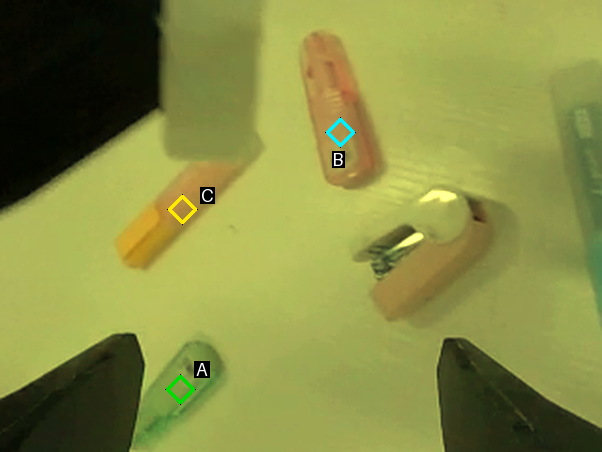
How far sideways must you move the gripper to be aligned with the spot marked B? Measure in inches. Right: 0.7 inches
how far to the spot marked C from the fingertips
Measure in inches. 11.5 inches
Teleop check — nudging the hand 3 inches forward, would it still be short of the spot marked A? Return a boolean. True
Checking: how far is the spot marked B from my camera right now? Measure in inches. 14.5 inches
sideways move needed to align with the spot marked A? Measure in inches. Left: 2.8 inches
